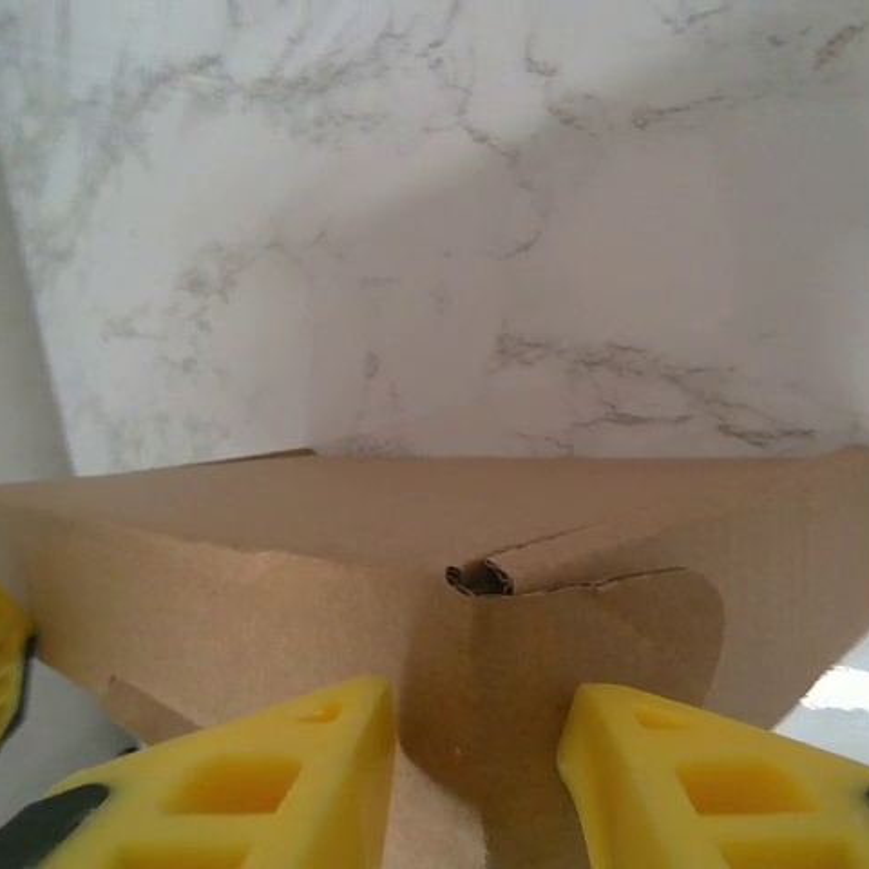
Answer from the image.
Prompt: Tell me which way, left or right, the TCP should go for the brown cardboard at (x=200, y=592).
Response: Left.

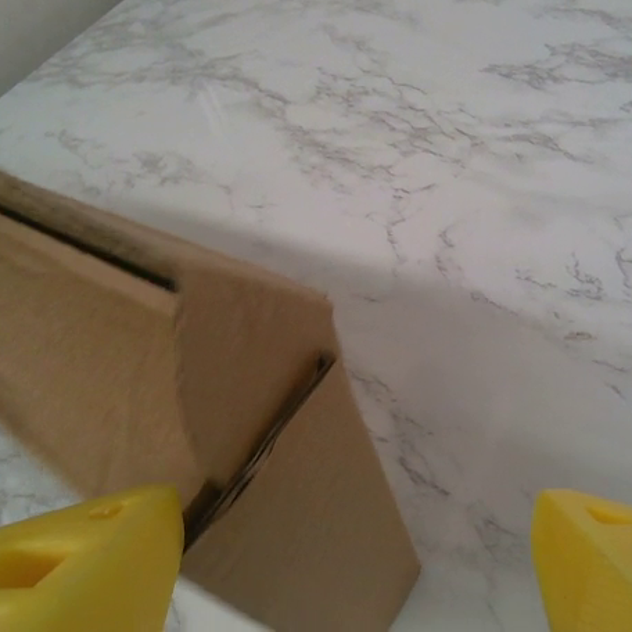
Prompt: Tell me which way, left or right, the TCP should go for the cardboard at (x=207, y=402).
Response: Left.

